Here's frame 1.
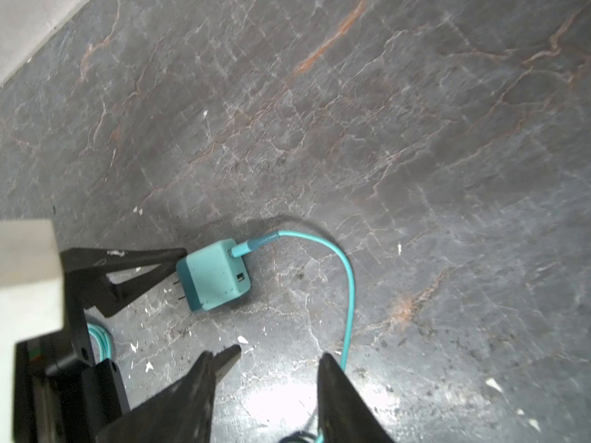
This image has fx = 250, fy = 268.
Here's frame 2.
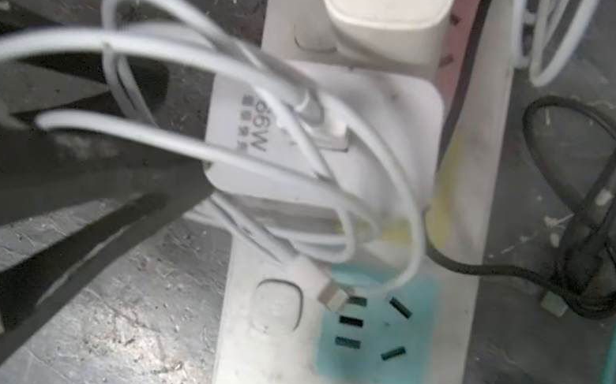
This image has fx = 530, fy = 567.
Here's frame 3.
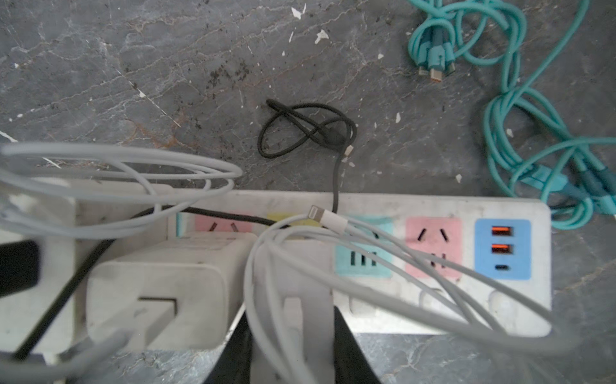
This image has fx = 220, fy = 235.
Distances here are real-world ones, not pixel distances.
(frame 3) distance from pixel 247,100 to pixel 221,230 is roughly 9 cm
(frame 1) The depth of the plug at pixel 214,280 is 17 cm.
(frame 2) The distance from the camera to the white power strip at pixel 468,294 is 16 cm.
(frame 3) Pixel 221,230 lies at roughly 13 cm from the camera.
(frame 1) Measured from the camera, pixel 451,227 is 16 cm away.
